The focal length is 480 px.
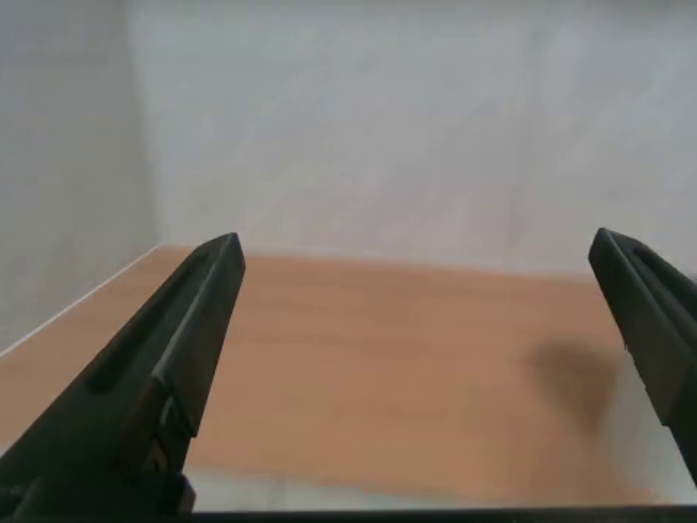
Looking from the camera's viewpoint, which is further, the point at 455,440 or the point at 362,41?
the point at 362,41

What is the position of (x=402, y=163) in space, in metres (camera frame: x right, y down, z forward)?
(0.106, -0.189, 0.910)

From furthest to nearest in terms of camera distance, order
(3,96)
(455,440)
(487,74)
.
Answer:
(487,74) → (3,96) → (455,440)

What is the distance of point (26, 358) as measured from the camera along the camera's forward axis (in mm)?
690

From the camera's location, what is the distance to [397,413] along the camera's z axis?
55.6 centimetres

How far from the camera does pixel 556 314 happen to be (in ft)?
2.489

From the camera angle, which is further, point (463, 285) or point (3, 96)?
point (463, 285)

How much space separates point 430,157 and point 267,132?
1.053ft

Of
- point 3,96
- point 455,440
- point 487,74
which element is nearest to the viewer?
point 455,440

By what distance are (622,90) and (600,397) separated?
0.537 metres

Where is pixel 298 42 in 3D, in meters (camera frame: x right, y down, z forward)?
(-0.089, -0.394, 0.864)

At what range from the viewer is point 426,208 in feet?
3.077

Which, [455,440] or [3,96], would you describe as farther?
[3,96]

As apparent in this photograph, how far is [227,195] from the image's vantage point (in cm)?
101.4

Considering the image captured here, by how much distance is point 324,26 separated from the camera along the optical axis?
0.845 meters

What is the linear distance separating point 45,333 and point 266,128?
1.680 ft

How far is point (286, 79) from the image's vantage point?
0.893 metres

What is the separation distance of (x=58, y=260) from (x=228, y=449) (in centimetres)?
46.4

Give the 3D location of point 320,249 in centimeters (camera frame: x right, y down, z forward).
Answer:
(-5.9, -2.6, 102.4)

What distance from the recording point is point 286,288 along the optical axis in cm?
85.5

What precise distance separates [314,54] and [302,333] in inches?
19.88

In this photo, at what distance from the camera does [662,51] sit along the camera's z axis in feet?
2.448

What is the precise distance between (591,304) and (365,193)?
0.470 meters
